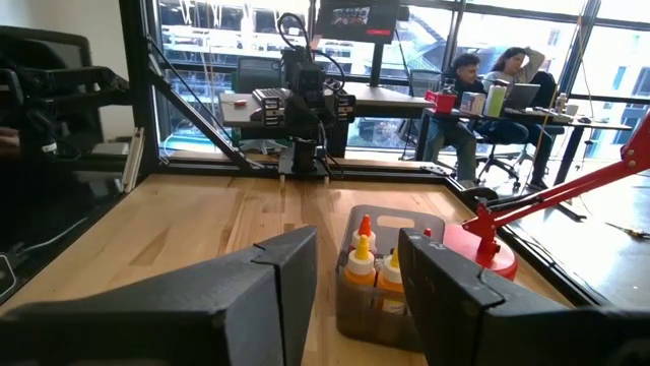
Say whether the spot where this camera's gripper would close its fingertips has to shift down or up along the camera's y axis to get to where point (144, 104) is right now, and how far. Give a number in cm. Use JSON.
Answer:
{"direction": "up", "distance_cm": 19.0}

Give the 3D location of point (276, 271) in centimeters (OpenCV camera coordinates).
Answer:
(-1.2, 1.9, 7.3)

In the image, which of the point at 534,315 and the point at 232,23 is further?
the point at 232,23

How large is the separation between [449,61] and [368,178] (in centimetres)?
317.8

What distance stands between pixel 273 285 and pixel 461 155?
323.1 cm

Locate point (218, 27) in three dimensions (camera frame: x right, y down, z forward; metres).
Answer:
(-1.089, -1.534, 3.219)

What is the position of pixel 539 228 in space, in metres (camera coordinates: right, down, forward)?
(1.622, 0.337, 2.537)

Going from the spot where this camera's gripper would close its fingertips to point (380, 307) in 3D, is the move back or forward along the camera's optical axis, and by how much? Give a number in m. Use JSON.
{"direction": "forward", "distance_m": 0.236}

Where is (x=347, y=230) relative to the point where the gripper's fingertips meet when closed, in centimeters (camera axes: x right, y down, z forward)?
(1.5, 4.7, 36.4)

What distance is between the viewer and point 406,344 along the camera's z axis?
1.178 feet

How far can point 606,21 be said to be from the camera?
3.427 m

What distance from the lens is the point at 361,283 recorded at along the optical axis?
34.7 cm

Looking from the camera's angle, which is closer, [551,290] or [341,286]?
[341,286]

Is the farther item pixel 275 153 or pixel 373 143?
pixel 373 143

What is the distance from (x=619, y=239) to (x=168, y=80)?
3139 mm

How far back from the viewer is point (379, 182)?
83.5cm

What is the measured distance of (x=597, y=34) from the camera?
346.8 centimetres

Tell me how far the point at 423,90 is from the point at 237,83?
1845mm

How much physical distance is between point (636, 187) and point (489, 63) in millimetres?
2084

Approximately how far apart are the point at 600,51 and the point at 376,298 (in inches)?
179.14

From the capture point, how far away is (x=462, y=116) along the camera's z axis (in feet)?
7.936

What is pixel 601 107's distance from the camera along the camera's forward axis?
3.609 metres

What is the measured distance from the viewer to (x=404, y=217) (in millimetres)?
511

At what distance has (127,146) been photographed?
2.658ft

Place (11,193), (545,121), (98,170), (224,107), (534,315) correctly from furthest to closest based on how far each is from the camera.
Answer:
(545,121) → (224,107) → (98,170) → (11,193) → (534,315)

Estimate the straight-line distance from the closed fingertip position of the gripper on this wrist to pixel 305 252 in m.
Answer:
0.029

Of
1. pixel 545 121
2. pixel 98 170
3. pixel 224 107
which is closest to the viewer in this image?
pixel 98 170
